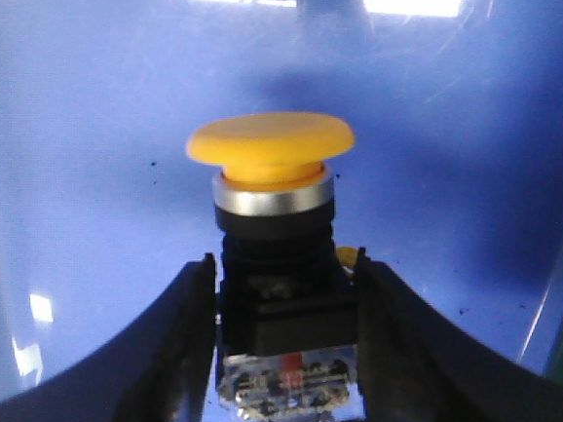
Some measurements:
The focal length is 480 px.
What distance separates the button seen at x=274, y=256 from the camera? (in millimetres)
approximately 112 mm
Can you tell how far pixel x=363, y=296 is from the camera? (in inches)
approximately 4.4 in
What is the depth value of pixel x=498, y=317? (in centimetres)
approximately 19.0 cm
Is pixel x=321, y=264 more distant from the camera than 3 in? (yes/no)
yes
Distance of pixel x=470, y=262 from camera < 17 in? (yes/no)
yes
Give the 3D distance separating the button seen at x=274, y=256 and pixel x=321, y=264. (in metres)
approximately 0.013 m
